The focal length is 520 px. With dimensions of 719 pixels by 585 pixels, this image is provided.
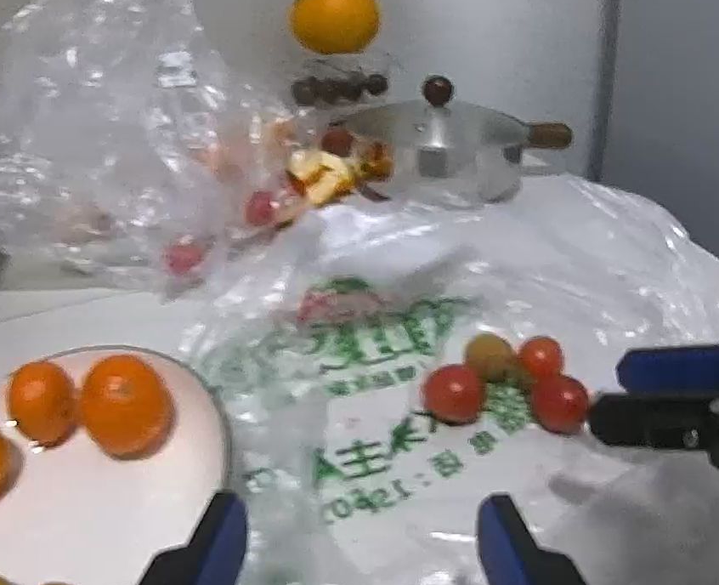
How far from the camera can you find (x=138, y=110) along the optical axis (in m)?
0.331

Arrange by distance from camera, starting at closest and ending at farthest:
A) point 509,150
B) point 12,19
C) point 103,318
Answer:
1. point 12,19
2. point 103,318
3. point 509,150

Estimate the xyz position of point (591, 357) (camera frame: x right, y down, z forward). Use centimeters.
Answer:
(12.9, 3.3, 26.9)

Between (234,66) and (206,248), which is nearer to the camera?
(206,248)

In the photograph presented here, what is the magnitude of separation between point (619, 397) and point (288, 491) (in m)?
0.139

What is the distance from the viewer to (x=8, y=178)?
34.3 cm

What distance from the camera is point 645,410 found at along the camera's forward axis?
14.1cm

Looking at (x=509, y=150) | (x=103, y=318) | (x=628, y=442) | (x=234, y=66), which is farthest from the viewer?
(x=234, y=66)

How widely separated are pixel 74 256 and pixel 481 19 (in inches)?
25.94

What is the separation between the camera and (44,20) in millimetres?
244

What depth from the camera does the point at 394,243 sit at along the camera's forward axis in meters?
0.277

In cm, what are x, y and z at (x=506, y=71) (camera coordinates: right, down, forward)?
(23.3, -36.4, 76.9)

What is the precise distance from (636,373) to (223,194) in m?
0.295

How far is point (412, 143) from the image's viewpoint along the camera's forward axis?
0.412 metres

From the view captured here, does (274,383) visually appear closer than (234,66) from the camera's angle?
Yes

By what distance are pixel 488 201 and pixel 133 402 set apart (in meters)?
0.345

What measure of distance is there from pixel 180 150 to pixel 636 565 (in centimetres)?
36.6

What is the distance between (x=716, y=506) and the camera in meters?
0.187

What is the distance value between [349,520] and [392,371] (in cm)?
9.6

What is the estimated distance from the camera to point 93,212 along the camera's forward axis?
1.126 ft

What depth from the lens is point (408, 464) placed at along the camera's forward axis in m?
0.222

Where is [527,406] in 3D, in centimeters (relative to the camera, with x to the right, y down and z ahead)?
(8.5, 5.6, 24.9)

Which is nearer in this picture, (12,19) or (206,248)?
(12,19)
